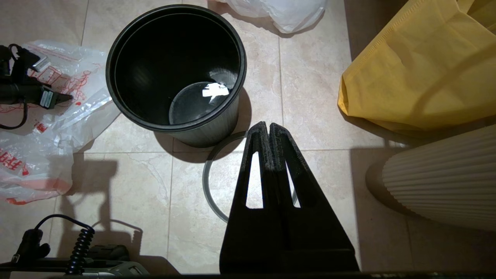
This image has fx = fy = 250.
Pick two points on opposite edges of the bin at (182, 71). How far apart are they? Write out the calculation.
Physical span ~ 26.0 cm
Opposite edges: (112, 44), (240, 93)
Span in the image = sqrt((240 - 112)**2 + (93 - 44)**2) = 137 px
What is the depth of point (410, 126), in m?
0.578
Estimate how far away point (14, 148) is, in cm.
62.8
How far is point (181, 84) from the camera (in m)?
0.691
